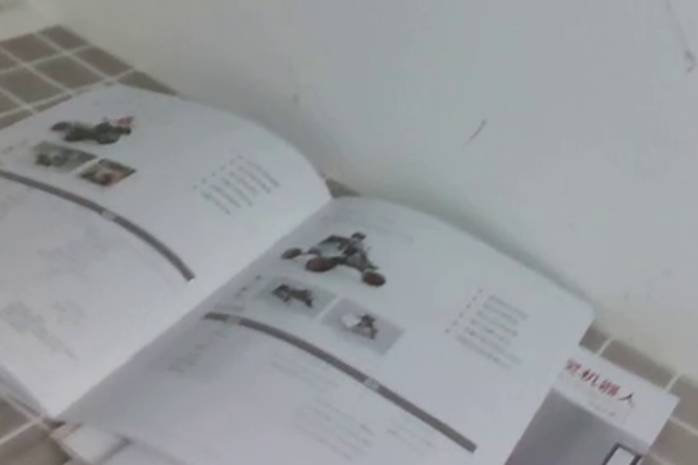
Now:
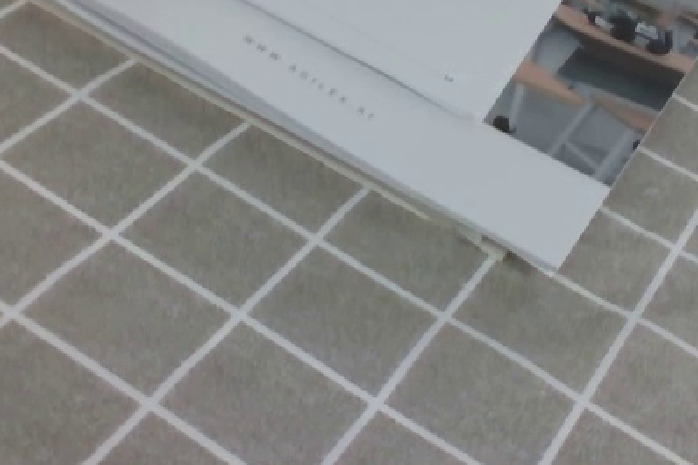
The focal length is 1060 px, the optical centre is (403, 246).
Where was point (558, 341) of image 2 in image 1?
out of view
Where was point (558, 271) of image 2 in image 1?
out of view
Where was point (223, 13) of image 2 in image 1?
out of view
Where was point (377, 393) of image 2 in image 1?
out of view
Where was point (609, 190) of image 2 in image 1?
out of view
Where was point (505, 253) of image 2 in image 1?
out of view
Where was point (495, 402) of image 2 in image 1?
out of view
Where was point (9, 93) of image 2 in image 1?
out of view
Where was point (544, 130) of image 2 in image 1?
out of view
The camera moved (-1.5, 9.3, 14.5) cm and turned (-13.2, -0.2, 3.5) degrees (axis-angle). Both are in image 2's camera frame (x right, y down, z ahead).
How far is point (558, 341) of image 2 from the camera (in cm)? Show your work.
In image 1: out of view, so can't triangulate
Estimated depth ~ 33.0 cm
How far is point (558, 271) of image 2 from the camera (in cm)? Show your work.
In image 1: out of view, so can't triangulate
Estimated depth ~ 34.8 cm
